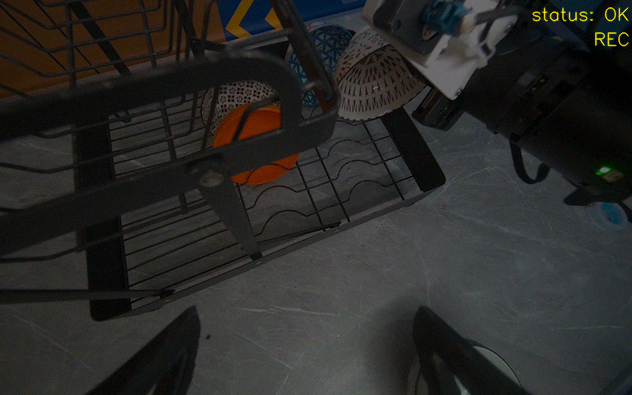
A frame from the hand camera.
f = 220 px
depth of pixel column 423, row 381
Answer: 0.213 m or so.
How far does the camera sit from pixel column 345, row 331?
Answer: I'd estimate 0.280 m.
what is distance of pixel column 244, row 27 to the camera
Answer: About 0.454 m.
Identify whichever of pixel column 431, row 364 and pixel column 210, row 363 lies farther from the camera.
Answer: It would be pixel column 210, row 363.
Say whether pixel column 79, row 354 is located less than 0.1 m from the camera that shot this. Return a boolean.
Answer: false
